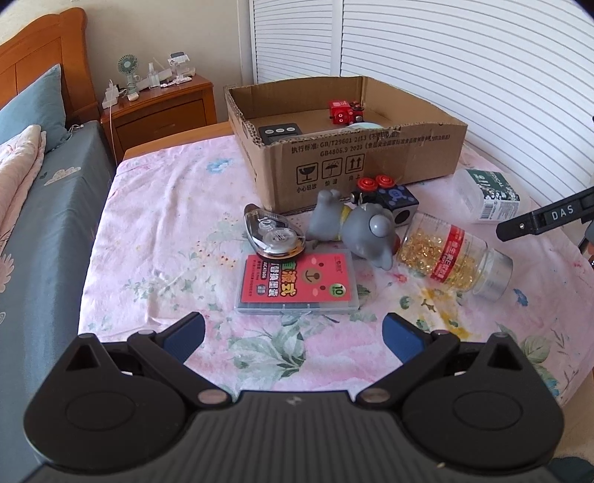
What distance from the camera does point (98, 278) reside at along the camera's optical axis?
215mm

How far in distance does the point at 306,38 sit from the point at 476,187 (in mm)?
935

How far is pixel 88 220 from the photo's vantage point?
533mm

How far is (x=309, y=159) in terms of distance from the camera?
0.226 meters

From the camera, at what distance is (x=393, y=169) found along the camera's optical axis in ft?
0.879

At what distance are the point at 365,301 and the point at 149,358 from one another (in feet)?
0.526

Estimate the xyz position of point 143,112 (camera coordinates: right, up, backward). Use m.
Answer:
(-0.582, 0.530, -0.864)

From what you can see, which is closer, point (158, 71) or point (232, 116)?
point (232, 116)

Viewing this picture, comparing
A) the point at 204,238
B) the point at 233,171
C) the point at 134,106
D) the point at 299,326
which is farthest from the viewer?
the point at 134,106

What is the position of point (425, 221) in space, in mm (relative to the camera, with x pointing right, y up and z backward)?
(99, 21, -191)

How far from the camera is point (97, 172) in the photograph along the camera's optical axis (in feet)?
2.307

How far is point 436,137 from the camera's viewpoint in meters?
0.253

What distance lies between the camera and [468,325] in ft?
0.583

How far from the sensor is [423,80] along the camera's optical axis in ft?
1.672

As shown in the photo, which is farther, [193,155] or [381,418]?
[193,155]

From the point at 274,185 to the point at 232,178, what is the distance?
10.2 cm

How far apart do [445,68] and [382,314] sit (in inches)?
22.64

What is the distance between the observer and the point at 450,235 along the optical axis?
180 millimetres

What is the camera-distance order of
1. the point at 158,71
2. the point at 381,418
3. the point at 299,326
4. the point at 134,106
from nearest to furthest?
the point at 381,418, the point at 299,326, the point at 134,106, the point at 158,71

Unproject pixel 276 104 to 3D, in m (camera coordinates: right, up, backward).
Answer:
(-0.028, 0.238, -0.410)

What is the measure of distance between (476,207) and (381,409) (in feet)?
0.869

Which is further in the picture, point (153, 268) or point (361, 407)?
point (153, 268)

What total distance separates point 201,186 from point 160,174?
7.8 centimetres
